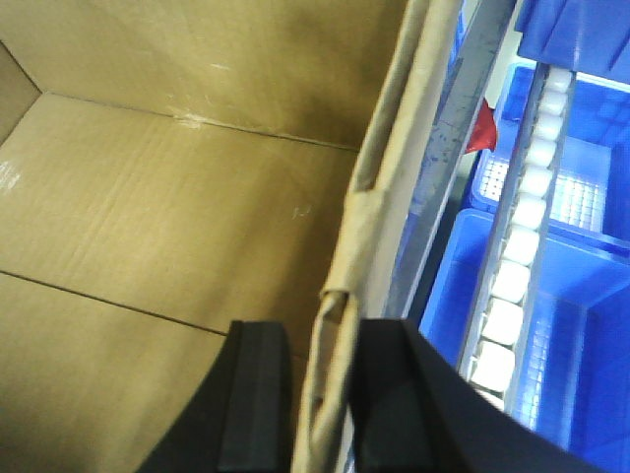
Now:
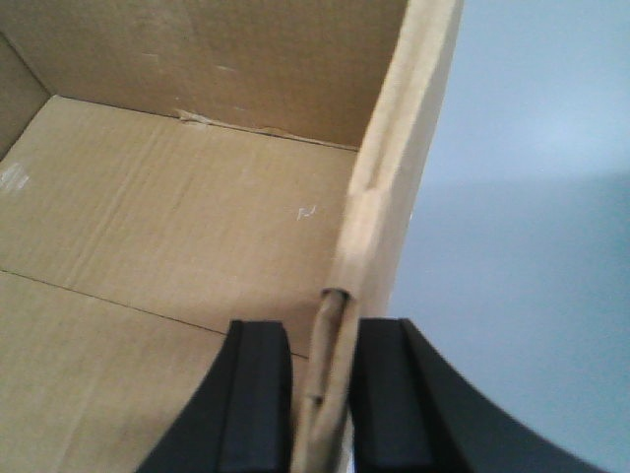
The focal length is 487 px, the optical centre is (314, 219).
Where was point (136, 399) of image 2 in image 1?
[131, 401]
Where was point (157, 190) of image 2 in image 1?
[151, 190]
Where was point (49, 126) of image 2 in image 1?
[41, 124]
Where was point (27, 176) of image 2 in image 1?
[17, 175]
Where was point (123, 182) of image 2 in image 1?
[117, 182]
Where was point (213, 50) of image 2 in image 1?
[208, 48]
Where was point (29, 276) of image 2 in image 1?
[21, 277]
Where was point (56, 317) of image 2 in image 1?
[49, 319]
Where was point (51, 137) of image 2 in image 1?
[43, 135]
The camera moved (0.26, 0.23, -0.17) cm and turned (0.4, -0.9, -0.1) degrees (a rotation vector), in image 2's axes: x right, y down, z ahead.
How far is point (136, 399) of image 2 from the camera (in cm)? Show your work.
In image 1: (131, 401)
Lens distortion: small
Without the rotation = (131, 401) rotated by (-0.4, 0.9, 0.1) degrees = (139, 404)
Disparity in y = 404 - 399 = 5 px, too small to triangulate
Depth ~ 27.6 cm
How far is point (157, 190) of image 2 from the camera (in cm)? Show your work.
In image 1: (151, 190)
Lens distortion: small
Without the rotation = (151, 190) rotated by (-0.4, 0.9, 0.1) degrees = (160, 193)
Disparity in x = 160 - 157 = 3 px, too small to triangulate
Depth ~ 33.9 cm
